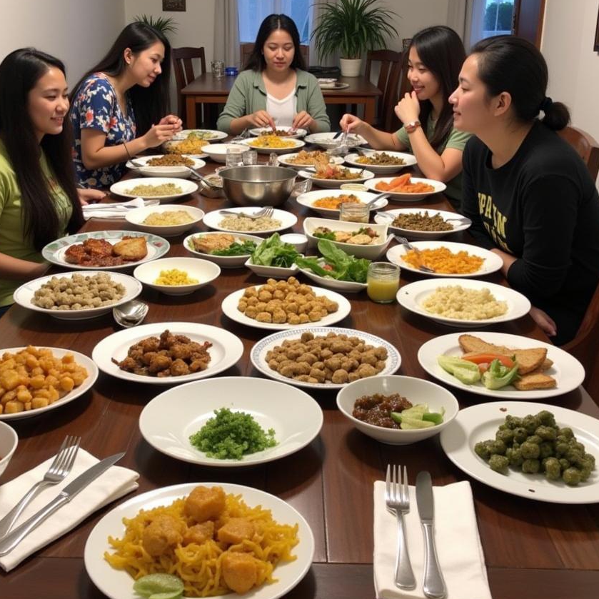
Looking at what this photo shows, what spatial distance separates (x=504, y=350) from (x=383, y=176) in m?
1.75

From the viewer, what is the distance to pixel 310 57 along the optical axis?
7.43 m

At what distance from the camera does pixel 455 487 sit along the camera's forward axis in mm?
1086

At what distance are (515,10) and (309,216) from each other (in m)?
4.25

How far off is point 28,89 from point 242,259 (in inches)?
33.3

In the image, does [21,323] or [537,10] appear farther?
[537,10]

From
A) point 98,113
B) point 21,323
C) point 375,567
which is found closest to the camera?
point 375,567

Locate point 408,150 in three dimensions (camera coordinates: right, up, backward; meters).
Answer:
(0.52, 0.71, -3.60)

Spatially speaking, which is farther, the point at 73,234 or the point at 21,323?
the point at 73,234

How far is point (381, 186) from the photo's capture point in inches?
111

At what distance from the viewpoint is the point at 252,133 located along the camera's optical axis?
152 inches

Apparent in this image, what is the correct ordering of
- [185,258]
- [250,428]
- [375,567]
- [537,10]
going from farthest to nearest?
[537,10] → [185,258] → [250,428] → [375,567]

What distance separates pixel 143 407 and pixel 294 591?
1.68 feet

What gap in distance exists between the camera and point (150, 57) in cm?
331

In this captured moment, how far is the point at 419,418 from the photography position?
120 centimetres

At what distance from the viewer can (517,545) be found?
995 millimetres

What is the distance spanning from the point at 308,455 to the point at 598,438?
1.52 feet

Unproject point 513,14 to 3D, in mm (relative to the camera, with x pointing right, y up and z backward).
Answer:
(1784, 2374, -6313)

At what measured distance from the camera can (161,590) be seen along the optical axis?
86 cm

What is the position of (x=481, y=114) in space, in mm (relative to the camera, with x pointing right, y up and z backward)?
(525, 534, -2189)

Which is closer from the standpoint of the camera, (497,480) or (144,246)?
(497,480)

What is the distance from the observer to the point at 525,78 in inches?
83.4

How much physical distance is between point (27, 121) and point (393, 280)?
120 centimetres
